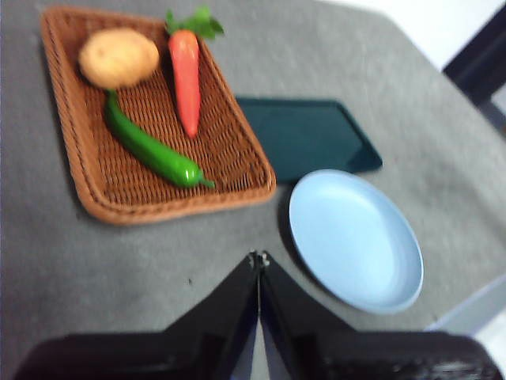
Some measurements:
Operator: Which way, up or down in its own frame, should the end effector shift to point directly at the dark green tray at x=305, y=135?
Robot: For pointing at the dark green tray at x=305, y=135, the required vertical shift in the gripper's frame is down.
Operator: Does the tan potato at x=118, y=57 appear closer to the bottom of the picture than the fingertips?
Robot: No.
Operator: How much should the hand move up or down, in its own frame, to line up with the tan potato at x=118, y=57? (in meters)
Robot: The up/down move of the end effector in its own frame that lines it up with the tan potato at x=118, y=57 is 0.070 meters up.
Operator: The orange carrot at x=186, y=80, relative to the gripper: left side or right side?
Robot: Confirmed: left.
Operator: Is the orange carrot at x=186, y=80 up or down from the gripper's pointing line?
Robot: To aim directly at the orange carrot at x=186, y=80, the end effector must shift, in its own frame, up.
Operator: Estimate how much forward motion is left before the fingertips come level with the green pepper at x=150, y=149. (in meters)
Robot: Roughly 0.246 meters ahead of the tips.
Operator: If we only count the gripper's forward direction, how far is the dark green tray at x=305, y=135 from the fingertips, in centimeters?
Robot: Approx. 43.2 centimeters.
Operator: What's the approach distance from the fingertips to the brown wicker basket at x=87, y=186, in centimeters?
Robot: The brown wicker basket at x=87, y=186 is 15.4 centimeters ahead.
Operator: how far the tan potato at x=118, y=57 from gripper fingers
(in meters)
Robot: Approximately 0.355 meters.
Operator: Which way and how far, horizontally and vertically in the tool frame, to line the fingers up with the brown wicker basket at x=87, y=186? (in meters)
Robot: It's 0.136 meters to the left and 0.026 meters down in the gripper's frame.
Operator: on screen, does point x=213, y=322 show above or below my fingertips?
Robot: In the picture, point x=213, y=322 is below the fingertips.
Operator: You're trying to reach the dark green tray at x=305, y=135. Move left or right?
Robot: I'm going with right.
